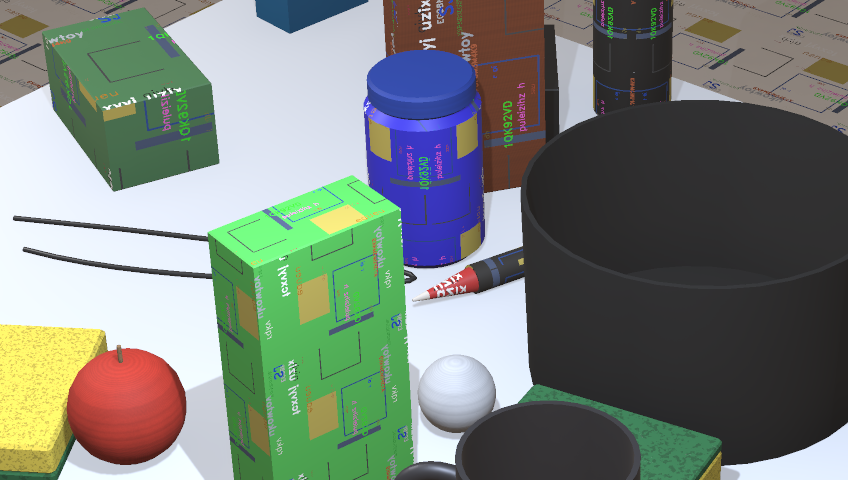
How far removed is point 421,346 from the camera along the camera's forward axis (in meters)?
1.290

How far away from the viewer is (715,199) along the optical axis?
4.326ft

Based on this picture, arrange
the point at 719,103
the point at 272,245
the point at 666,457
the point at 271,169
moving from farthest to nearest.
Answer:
the point at 271,169
the point at 719,103
the point at 666,457
the point at 272,245

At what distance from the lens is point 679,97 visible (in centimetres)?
153.3

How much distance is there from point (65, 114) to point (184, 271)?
0.209m

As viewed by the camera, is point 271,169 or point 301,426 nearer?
point 301,426

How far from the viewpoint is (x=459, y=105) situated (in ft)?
4.288

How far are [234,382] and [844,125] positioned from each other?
1996 mm

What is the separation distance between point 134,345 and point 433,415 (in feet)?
0.674

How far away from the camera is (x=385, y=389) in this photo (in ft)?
3.669

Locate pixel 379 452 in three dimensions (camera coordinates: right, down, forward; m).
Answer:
(-0.023, 0.109, 1.135)

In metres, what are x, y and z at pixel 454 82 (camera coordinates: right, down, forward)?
(0.018, -0.093, 1.311)

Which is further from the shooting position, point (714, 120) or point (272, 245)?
point (714, 120)

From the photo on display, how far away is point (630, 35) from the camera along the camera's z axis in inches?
57.41

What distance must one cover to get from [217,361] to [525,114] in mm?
268

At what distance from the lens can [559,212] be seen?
128.1cm

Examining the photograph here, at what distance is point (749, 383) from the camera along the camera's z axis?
3.791ft
